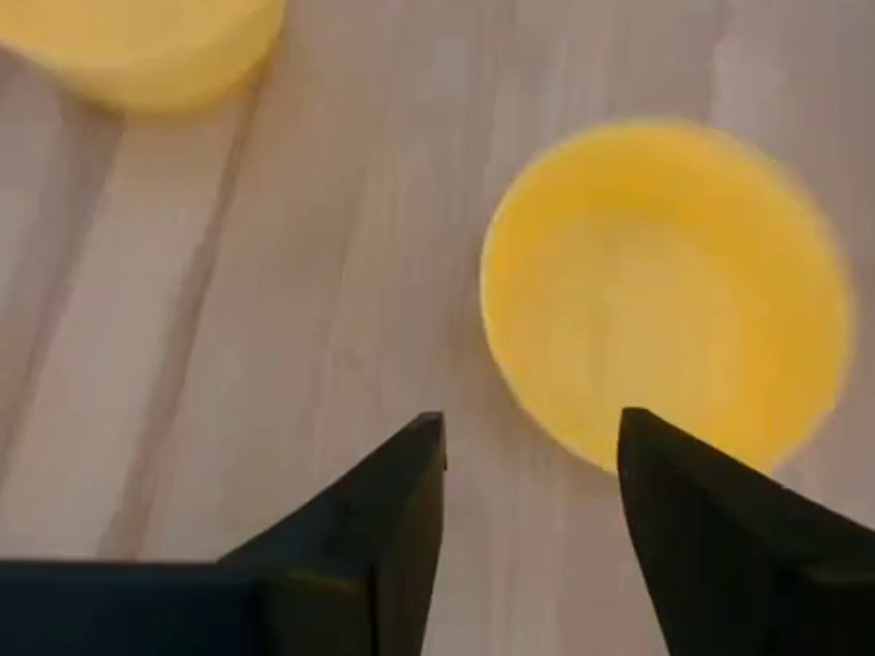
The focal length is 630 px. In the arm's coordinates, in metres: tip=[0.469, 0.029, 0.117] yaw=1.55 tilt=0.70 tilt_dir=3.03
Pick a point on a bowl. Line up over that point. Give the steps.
Bowl: at (667, 296)
Going straight down, the gripper lands at: (471, 488)
Gap right in the picture ≈ 0.075 m
Gap up in the picture ≈ 0.072 m
Picture right, in the arm's axes = (cos(yaw), sin(yaw)) = (cos(1.55), sin(1.55)) = (0.021, 1.000)
Picture up, in the arm's axes = (-sin(yaw), cos(yaw)) = (-1.000, 0.021)
Move = gap right · picture right + gap up · picture up = 0.075 · (0.021, 1.000) + 0.072 · (-1.000, 0.021) = (-0.070, 0.077) m
Goal = tip + move = (0.469, 0.029) + (-0.070, 0.077) = (0.399, 0.106) m
Distance to move = √((-0.070)² + 0.077²) = 0.104 m
Lined up to begin with (within 0.02 m)? 0.104 ≥ 0.02, so no
